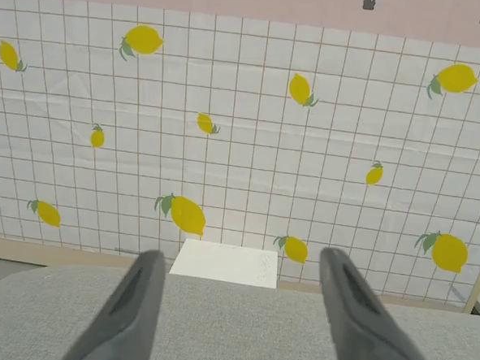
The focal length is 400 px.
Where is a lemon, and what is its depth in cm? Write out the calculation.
Pixel: (456, 79)
Opposite edges: (429, 82), (474, 75)
Span in pixels = √((474 - 429)² + (82 - 75)²) = 46 px
True span ≈ 8.3 cm
Depth = focal length · true span / span in pixels = 400 · 8.3 / 46 = 72.2 cm
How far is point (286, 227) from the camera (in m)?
0.919
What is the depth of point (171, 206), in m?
0.932
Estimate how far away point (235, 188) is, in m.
0.891
